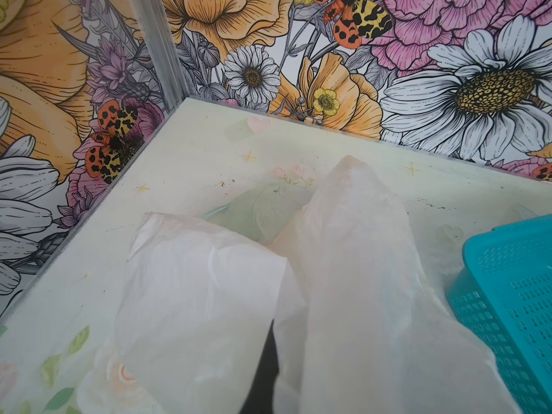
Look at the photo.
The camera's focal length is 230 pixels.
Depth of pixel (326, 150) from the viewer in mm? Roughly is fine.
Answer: ~477 millimeters
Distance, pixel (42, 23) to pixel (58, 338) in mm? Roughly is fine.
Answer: ~379 millimeters
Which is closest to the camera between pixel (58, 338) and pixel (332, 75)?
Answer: pixel (58, 338)
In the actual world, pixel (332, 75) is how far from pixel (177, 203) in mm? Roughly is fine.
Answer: ~368 millimeters
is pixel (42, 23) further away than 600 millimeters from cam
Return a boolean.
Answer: false
